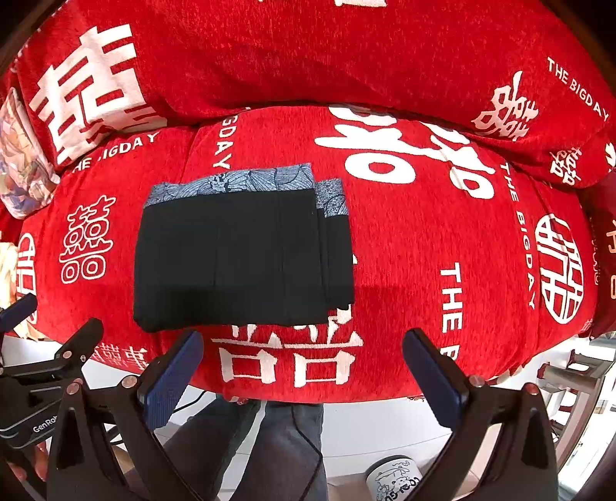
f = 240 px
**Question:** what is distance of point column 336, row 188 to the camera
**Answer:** About 29.5 centimetres.

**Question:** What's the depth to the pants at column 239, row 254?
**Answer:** About 25.6 centimetres.

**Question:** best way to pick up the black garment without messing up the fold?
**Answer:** Grip through all the folded layers and lift slowly, keeping it level.

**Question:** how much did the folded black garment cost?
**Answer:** can't tell from the photo

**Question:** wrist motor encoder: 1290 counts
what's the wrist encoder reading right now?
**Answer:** The wrist motor encoder reads 1290 counts.

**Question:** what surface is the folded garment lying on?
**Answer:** a red fabric cover with white characters

